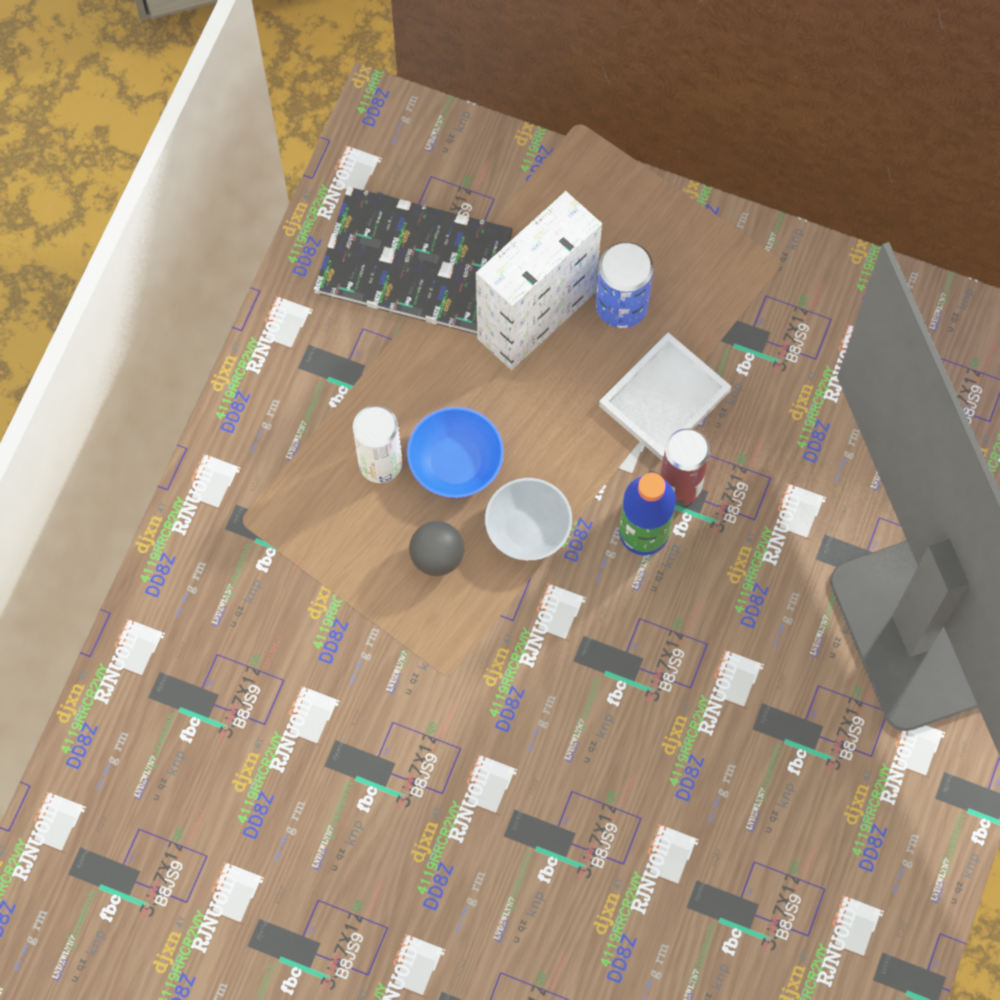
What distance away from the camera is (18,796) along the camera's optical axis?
291.7 centimetres

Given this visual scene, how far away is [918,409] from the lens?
2.687 meters

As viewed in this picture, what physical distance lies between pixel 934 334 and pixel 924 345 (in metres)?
0.531

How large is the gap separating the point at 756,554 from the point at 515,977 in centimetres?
58.9

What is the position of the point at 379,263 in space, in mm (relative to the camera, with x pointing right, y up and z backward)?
(-152, 298, -3128)

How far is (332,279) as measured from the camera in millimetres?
3121

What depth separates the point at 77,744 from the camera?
2.938 meters

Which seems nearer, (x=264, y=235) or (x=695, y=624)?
(x=695, y=624)

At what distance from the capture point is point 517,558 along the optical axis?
2978 mm

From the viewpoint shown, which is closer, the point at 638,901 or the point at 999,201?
the point at 638,901

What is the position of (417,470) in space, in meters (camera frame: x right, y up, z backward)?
(-0.101, 0.036, -3.025)

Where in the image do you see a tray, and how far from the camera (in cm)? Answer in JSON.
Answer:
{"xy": [664, 394], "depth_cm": 307.9}

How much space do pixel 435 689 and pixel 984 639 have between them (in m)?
0.657

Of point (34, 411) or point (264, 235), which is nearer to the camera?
point (34, 411)

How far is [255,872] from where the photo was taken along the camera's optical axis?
2.887 metres

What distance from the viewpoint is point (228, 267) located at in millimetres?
3577

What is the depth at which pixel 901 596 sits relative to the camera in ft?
9.798

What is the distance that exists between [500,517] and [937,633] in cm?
54.2
